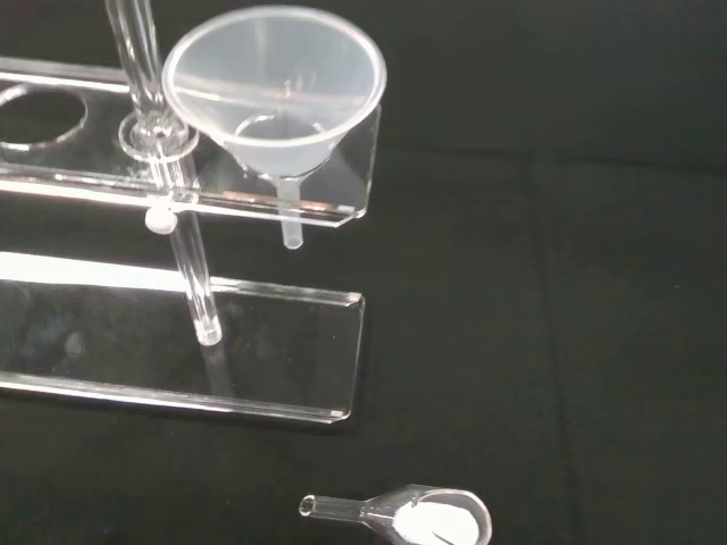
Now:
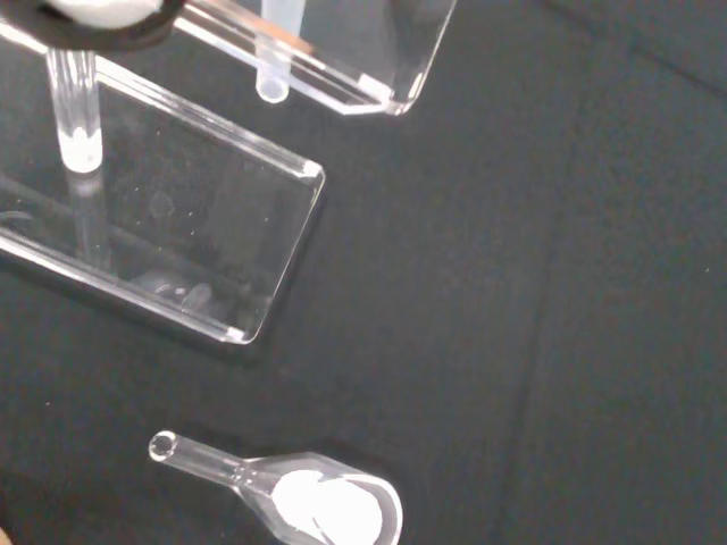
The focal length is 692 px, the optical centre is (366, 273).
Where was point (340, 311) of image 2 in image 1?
[403, 385]
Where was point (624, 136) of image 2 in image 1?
[577, 207]
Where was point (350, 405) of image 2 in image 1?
[430, 446]
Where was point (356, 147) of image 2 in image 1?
[382, 274]
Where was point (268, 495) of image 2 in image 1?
[390, 524]
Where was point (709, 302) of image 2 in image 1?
[688, 302]
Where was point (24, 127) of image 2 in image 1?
[169, 329]
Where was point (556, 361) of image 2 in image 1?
[577, 376]
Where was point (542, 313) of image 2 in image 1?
[555, 346]
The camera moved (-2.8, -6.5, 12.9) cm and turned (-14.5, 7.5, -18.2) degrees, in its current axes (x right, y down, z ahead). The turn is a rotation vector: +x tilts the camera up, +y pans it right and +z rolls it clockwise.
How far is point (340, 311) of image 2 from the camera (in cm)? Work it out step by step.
In image 1: (403, 385)
Lens distortion: small
Corrected for the turn = (403, 385) rotated by (14.5, -7.5, 18.2) degrees = (304, 203)
Shift in y = 203 - 311 = -108 px
Pixels from centre = 203 - 273 = -70 px
Depth = (focal length * move down - pixels from centre * move ahead) / shift = (692 * (-6.5) - (-70) * 12.9) / (-108) = (-4498 - (-903)) / (-108) = -3595 / (-108) = 33.3 cm
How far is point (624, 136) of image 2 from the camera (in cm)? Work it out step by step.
In image 1: (577, 207)
Lens distortion: small
Corrected for the turn = (577, 207) rotated by (14.5, -7.5, 18.2) degrees = (527, 88)
Shift in x = 527 - 624 = -97 px
Pixels from centre = 527 - 366 = 161 px
Depth = (focal length * move right - pixels from centre * move ahead) / shift = (692 * (-2.8) - 161 * 12.9) / (-97) = (-1937.6 - 2076.9) / (-97) = -4014.5 / (-97) = 41.4 cm
